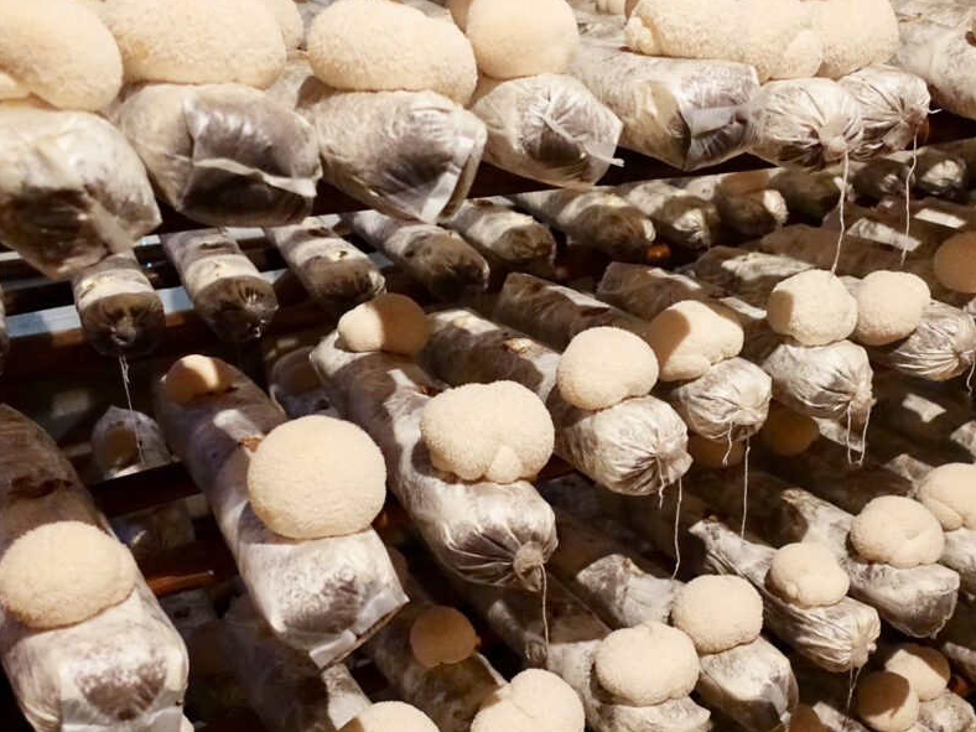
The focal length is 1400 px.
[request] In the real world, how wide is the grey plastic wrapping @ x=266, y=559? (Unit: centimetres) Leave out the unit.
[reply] 10.3
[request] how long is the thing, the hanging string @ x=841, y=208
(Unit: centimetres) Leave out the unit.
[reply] 11.2
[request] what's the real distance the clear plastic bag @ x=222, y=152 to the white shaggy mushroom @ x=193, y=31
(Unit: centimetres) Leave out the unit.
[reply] 8.0
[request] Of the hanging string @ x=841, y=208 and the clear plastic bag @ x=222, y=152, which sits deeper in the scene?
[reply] hanging string
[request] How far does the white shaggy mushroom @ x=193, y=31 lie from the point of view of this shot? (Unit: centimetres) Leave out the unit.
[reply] 87.3
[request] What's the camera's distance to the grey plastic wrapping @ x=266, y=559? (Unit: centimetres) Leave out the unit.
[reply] 103.1
